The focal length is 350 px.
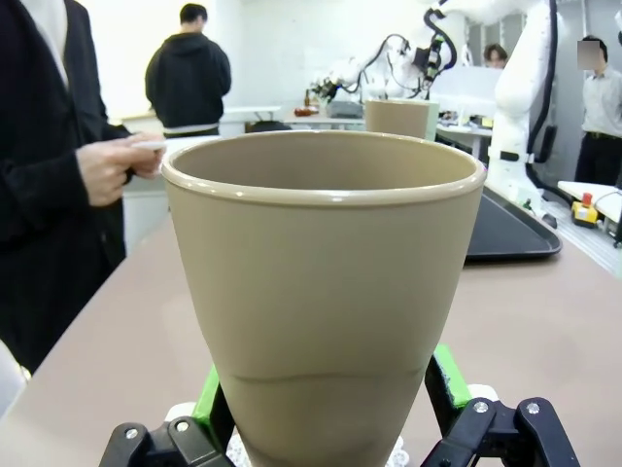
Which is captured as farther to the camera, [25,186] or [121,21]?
[121,21]

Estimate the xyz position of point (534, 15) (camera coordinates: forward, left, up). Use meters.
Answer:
(0.667, -0.596, 0.597)

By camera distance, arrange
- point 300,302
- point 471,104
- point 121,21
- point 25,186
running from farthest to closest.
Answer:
point 121,21
point 471,104
point 25,186
point 300,302

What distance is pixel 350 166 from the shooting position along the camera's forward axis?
0.12m

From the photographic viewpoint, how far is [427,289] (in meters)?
0.07

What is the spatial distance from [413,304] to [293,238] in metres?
0.03

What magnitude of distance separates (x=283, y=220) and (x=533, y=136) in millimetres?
1021

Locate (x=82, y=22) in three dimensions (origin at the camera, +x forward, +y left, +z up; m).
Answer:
(0.469, 0.422, 0.402)

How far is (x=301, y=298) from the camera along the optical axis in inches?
2.59

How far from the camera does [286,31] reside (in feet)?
15.59

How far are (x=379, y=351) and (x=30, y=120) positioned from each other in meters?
0.52

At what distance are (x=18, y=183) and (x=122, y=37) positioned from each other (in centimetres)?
470.5

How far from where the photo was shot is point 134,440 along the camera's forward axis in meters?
0.08

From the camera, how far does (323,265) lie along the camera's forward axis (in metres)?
0.06

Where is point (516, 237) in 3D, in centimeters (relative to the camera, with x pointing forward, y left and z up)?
(42.4, -27.9, 0.3)

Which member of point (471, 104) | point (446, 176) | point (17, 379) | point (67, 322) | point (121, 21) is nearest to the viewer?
point (446, 176)

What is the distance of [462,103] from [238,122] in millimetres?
2463

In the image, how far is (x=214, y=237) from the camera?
0.216 ft

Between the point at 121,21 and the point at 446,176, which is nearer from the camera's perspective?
the point at 446,176

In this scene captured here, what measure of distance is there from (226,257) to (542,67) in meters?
0.98

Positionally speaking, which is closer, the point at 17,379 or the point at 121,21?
the point at 17,379

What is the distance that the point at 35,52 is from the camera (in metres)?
0.34

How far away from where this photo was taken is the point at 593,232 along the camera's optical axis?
0.81 metres
